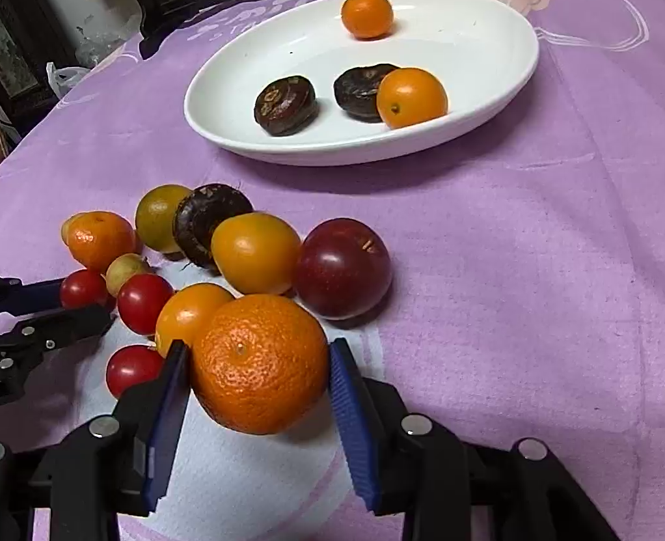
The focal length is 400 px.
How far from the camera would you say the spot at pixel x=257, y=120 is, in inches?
Roughly 9.4 inches.
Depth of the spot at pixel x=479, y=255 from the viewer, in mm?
167 millimetres or so.
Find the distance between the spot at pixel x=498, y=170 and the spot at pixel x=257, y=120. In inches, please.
~5.9 inches
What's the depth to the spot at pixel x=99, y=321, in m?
Somewhere near 0.188 metres.
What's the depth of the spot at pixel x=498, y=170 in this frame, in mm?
That's 191 millimetres.
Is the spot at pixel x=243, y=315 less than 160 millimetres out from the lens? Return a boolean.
true
